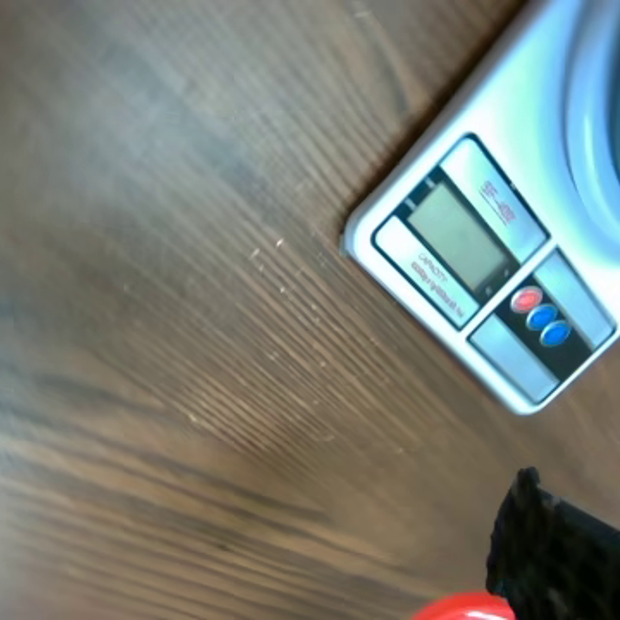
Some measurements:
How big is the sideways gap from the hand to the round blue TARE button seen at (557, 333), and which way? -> 151 millimeters right
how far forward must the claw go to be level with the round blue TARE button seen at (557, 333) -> 159 millimeters
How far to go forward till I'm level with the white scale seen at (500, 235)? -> 149 millimeters
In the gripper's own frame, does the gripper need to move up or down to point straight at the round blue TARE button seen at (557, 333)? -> down
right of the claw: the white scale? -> yes
